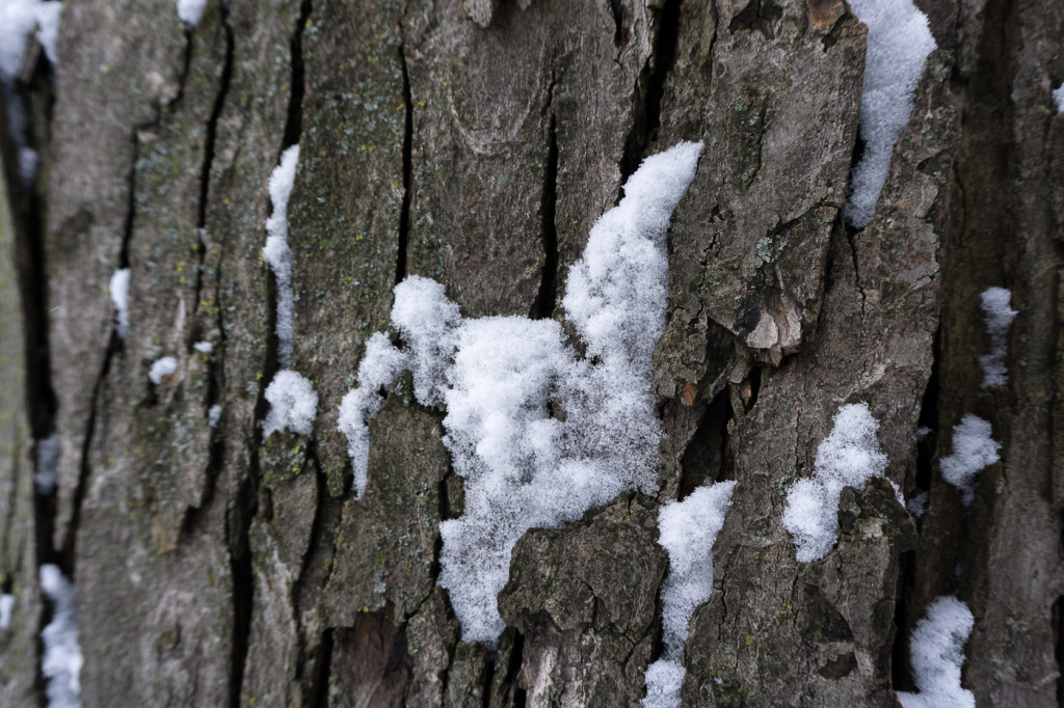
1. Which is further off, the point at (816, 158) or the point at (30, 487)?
The point at (30, 487)
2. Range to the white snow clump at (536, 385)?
130 mm
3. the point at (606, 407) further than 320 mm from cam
No
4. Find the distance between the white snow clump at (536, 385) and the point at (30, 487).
123 mm
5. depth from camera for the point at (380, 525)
131 mm
